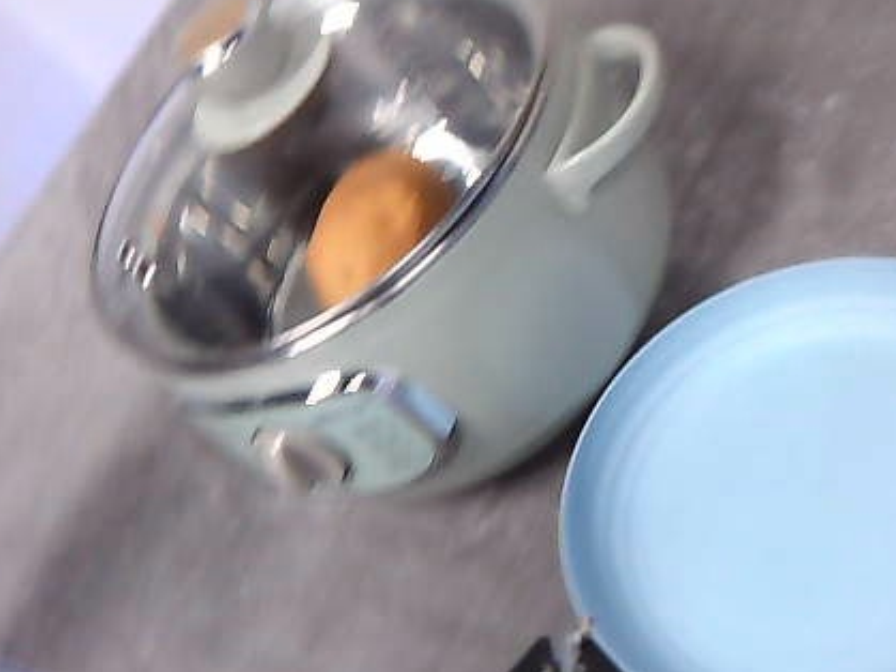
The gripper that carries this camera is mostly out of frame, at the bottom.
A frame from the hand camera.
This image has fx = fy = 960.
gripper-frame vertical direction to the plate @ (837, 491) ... down
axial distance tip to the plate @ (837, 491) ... 23 centimeters
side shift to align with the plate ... right by 11 centimeters
